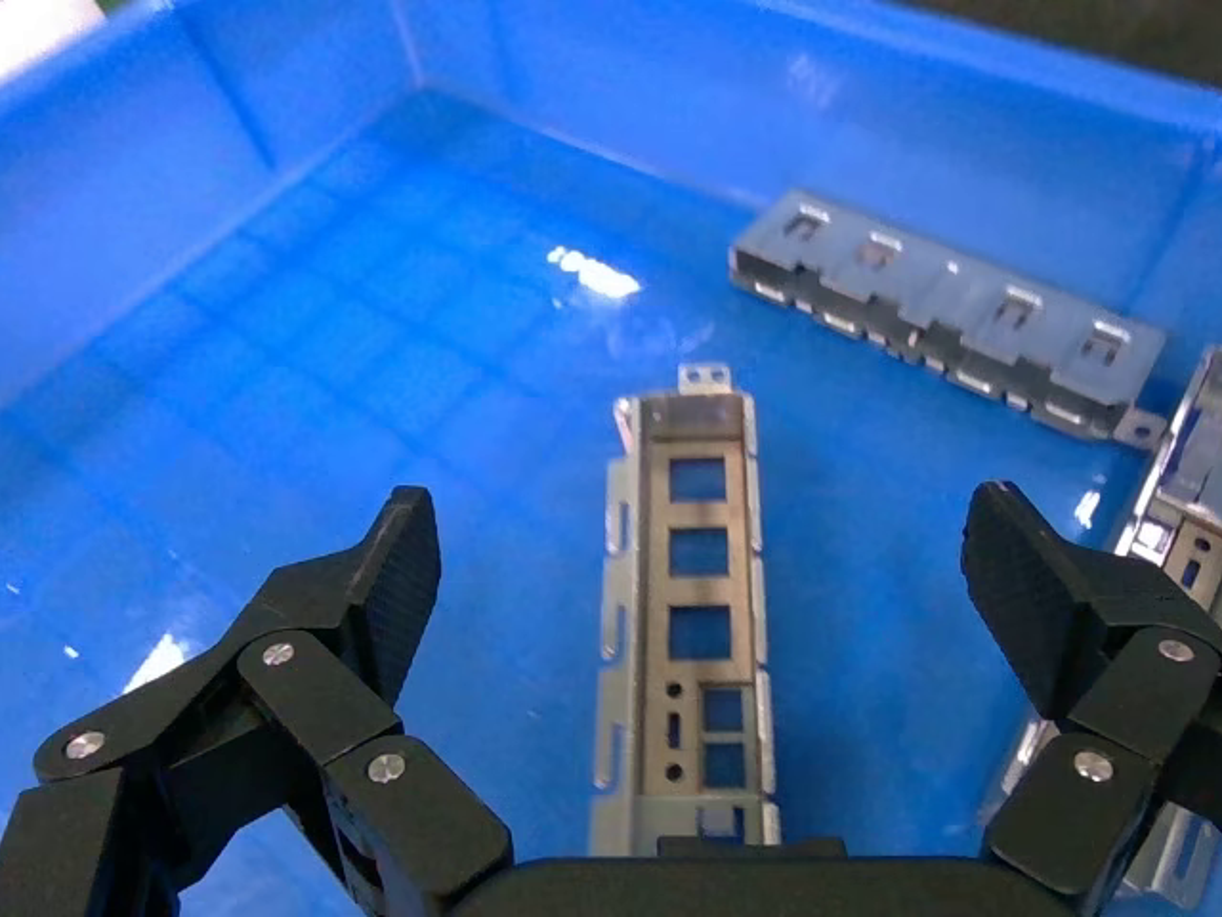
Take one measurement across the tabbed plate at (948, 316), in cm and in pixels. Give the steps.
Physical span ≈ 3.0 cm
Edges: (932, 370), (978, 257)
Apparent span = √((978 - 932)² + (370 - 257)²) = 122 px
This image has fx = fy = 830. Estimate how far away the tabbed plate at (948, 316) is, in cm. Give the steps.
Distance from the camera = focal length · physical span / apparent span = 830 · 3.0 / 122 = 20.4 cm
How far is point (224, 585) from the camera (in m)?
0.206
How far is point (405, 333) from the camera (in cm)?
24.6
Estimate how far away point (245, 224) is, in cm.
27.7
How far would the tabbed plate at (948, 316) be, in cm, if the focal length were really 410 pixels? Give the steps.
Distance from the camera = focal length · physical span / apparent span = 410 · 3.0 / 122 = 10.1 cm
